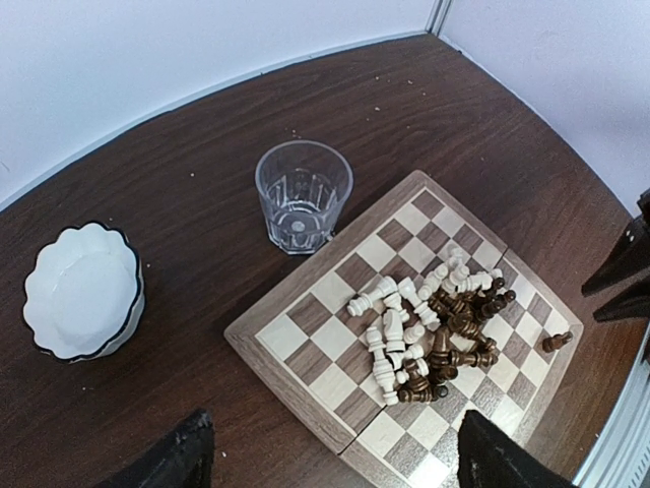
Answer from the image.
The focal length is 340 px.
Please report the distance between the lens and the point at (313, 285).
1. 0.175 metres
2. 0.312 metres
2
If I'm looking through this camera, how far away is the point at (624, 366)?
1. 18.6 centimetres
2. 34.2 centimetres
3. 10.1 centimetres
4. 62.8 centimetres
2
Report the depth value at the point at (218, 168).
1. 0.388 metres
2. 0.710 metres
1
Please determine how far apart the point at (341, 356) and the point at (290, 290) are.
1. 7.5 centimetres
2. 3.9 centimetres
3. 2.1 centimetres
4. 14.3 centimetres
1
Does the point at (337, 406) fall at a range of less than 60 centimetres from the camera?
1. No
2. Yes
2
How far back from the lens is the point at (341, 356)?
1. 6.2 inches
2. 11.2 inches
2
